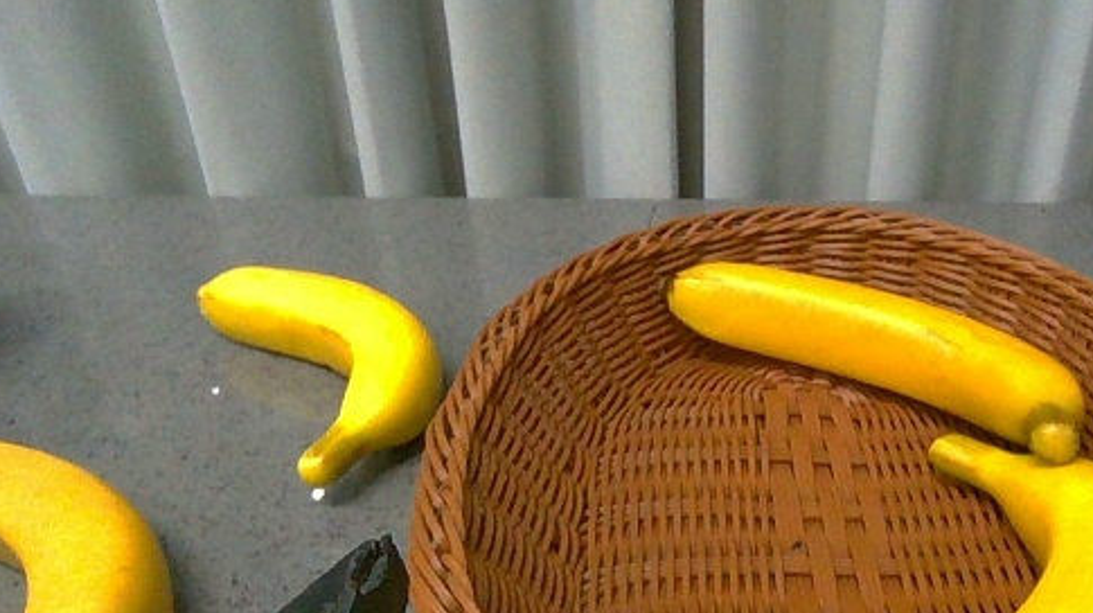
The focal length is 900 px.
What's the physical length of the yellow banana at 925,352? 0.181 m
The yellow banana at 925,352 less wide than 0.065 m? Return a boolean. true
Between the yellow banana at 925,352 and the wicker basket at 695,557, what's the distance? 0.132 m
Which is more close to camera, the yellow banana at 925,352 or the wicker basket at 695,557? the wicker basket
